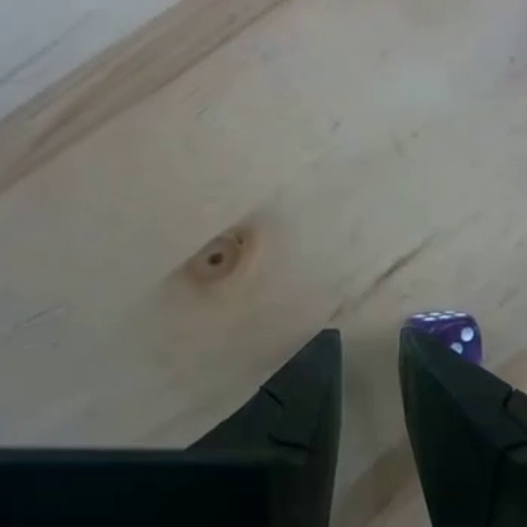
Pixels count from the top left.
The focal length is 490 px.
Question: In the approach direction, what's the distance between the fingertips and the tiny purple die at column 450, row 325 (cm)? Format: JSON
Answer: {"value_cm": 0.9}

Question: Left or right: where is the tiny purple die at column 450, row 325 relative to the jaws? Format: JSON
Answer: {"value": "right"}

